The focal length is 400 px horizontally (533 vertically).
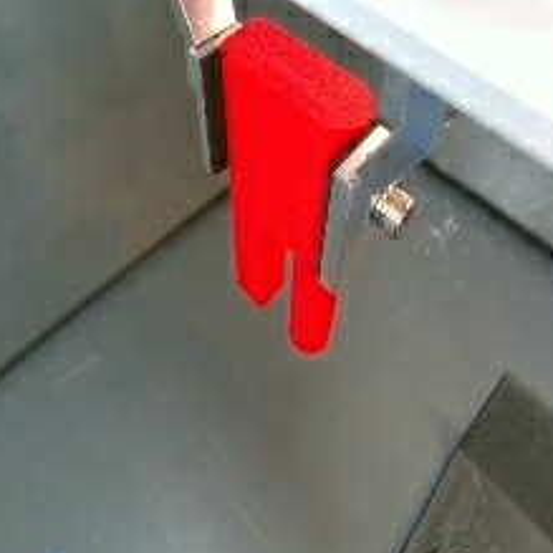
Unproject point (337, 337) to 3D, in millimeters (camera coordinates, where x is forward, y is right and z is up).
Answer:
(257, 39, -29)

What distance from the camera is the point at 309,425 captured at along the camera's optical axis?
228mm

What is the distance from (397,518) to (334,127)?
167mm

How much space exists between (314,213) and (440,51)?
0.061m

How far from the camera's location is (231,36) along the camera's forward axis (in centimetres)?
12.6

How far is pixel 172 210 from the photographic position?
0.926ft

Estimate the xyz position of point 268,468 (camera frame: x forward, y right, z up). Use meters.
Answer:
(0.215, -0.004, -0.079)

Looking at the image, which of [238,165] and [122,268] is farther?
[122,268]

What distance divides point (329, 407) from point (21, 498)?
17.2 centimetres

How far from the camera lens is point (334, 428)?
0.228m

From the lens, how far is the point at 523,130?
0.216 ft

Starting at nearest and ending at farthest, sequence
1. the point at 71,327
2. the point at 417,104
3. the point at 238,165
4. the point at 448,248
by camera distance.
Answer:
the point at 417,104
the point at 238,165
the point at 71,327
the point at 448,248

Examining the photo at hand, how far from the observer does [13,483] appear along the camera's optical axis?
20.3 cm

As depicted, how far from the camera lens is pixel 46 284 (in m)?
0.238

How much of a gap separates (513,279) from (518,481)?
0.121 metres

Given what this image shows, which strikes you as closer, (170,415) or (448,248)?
(170,415)

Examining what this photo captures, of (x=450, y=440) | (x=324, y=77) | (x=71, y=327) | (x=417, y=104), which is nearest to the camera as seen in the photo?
(x=417, y=104)

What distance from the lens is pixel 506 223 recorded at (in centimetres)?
30.9

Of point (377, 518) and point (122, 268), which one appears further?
point (122, 268)

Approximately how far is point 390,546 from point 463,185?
0.216m

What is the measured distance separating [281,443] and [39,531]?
0.130m

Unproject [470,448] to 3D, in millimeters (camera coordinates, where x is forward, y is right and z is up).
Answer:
(216, 105, -70)

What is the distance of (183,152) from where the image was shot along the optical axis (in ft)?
0.936
